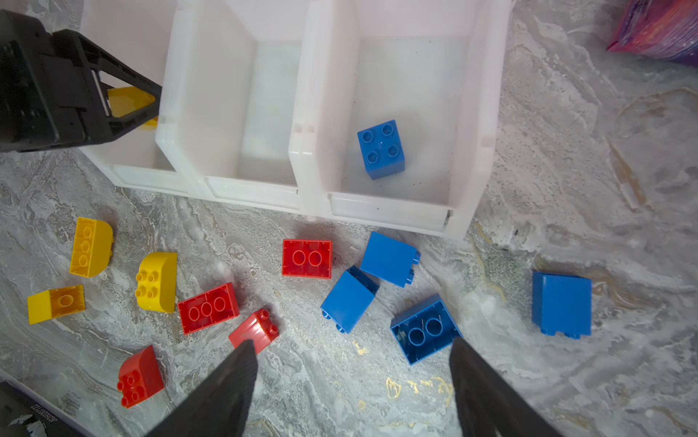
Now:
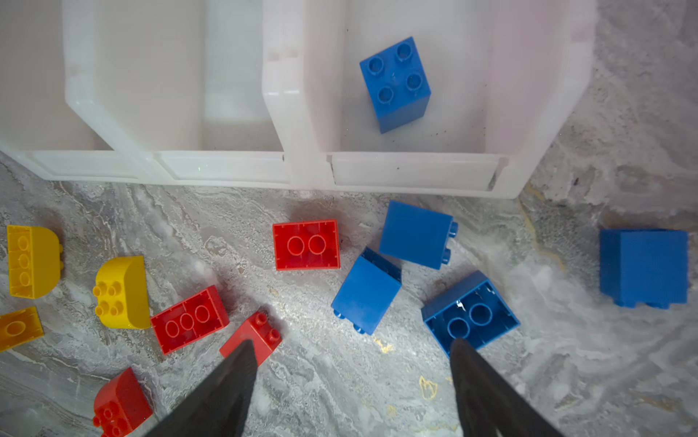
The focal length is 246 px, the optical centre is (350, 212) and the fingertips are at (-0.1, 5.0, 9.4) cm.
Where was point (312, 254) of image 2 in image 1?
[311, 265]
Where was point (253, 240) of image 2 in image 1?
[266, 250]
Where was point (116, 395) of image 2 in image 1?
[139, 366]
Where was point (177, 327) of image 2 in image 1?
[198, 313]
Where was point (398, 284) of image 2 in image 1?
[373, 296]
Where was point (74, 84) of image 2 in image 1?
[163, 128]
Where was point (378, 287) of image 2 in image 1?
[358, 297]
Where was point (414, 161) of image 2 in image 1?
[388, 205]
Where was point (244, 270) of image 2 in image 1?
[256, 273]
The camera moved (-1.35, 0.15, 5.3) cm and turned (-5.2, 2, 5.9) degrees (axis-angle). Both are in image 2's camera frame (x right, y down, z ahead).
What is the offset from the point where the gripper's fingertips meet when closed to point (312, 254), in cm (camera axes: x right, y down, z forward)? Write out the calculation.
Match in image 1: (311, 265)
Lens distortion: small
Without the rotation = (311, 265) rotated by (5.2, -2, -5.9) degrees = (307, 246)
Parallax in y = 246 - 254 = -8 px, too small to triangulate
Depth by eye ~ 17.9 cm
Right of the camera ~ -2.8 cm
Down from the camera ~ 2.8 cm
Offset = (right, down, depth) - fingertips = (-2.8, 2.8, 17.9) - (-0.1, 5.0, 9.4) = (-2.7, -2.2, 8.5) cm
Is that point where the fingertips would close? no
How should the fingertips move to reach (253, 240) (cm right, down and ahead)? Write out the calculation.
Match in image 1: (266, 250)
Lens distortion: small
Without the rotation = (266, 250) rotated by (5.2, -2, -5.9) degrees = (261, 237)
Parallax in x = 261 - 253 = 8 px, too small to triangulate
Depth by eye ~ 20.6 cm
Right of the camera ~ -8.2 cm
Down from the camera ~ 2.2 cm
Offset = (right, down, depth) - fingertips = (-8.2, 2.2, 20.6) - (-0.1, 5.0, 9.4) = (-8.1, -2.8, 11.2) cm
Is that point where the fingertips would close? no
